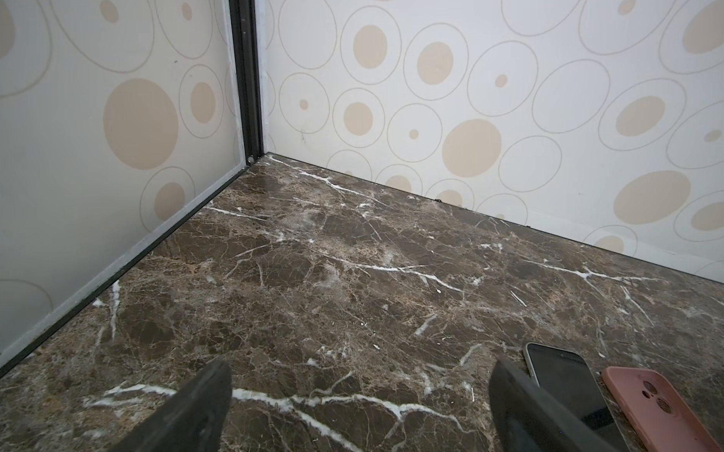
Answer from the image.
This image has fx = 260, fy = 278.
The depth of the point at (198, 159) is 437 mm.
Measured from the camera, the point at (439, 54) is 431 mm away.
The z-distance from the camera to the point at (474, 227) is 480 mm.
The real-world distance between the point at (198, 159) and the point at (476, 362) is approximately 493 mm.
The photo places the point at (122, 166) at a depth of 316 mm.
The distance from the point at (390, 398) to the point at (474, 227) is 332 mm.
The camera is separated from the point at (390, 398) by 243 mm.
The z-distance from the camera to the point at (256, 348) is 253 mm.
